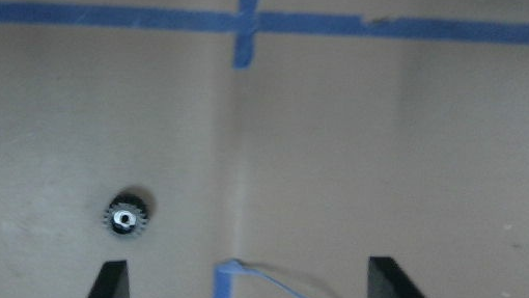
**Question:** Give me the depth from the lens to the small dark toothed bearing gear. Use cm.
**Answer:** 24.7

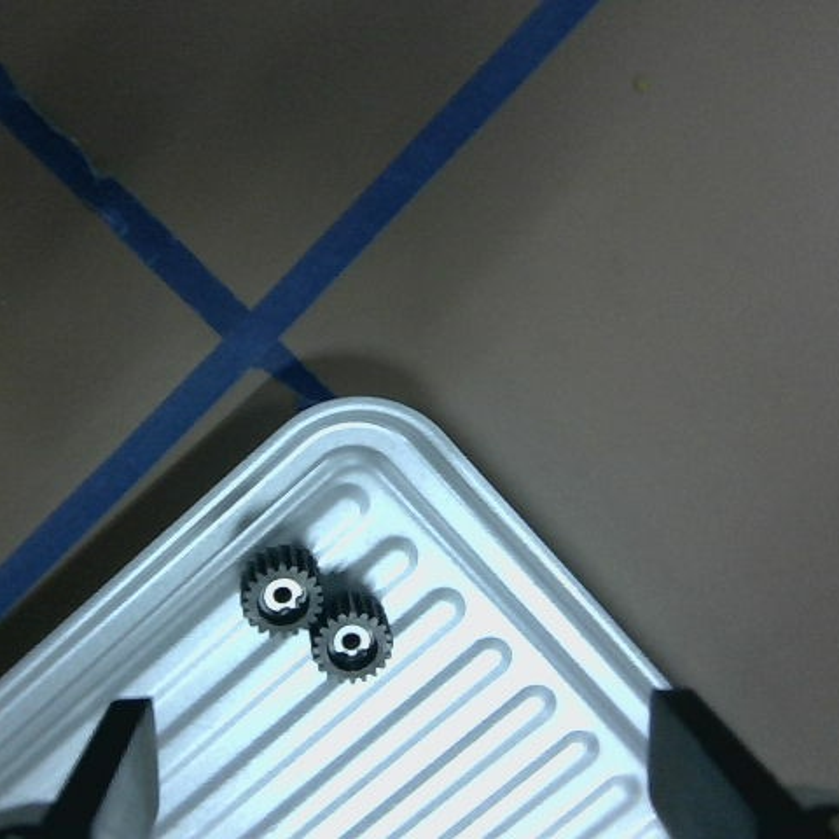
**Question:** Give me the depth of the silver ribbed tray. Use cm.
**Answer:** 22.8

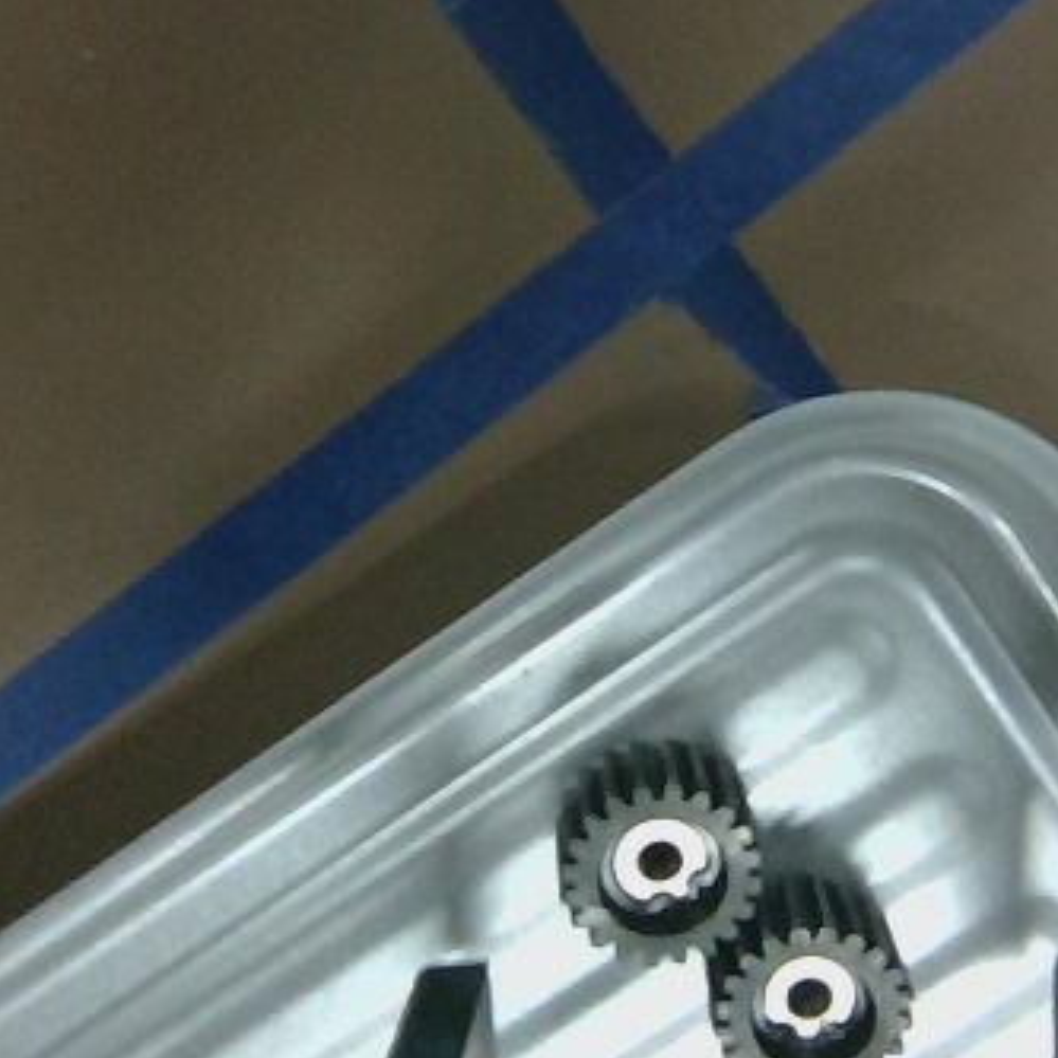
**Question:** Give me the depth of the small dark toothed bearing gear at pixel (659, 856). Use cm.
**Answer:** 15.4

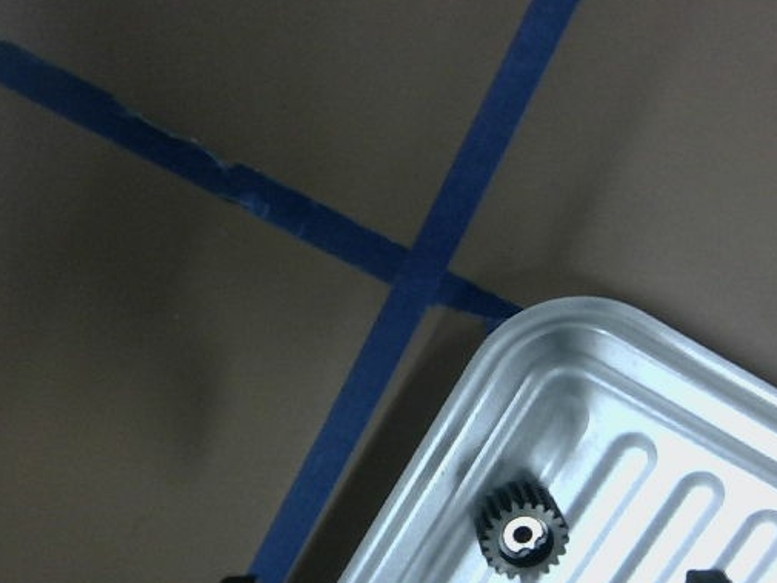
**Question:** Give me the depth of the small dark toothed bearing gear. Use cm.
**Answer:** 17.4

